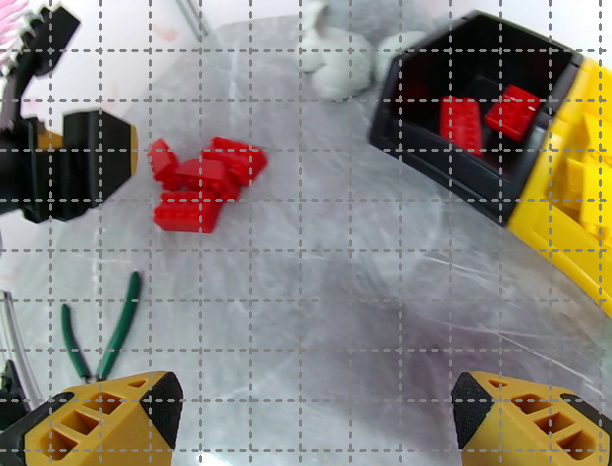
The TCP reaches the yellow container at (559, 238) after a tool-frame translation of 13.7 centimetres right, 1.9 centimetres up and 6.7 centimetres forward.
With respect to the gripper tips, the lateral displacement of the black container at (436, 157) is 7.8 centimetres right.
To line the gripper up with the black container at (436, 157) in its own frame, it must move 4.0 centimetres up.
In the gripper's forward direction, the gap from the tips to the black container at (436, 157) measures 13.9 centimetres.
